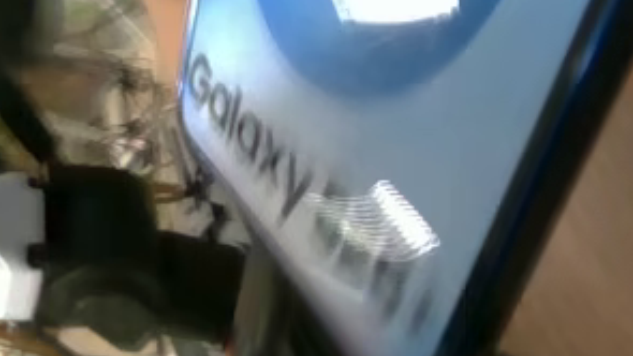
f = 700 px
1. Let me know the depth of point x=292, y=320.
~41 cm
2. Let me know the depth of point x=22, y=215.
~34 cm
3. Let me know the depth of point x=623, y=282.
~31 cm
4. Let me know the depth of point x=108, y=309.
~36 cm
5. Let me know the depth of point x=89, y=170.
~38 cm
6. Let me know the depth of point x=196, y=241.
~42 cm
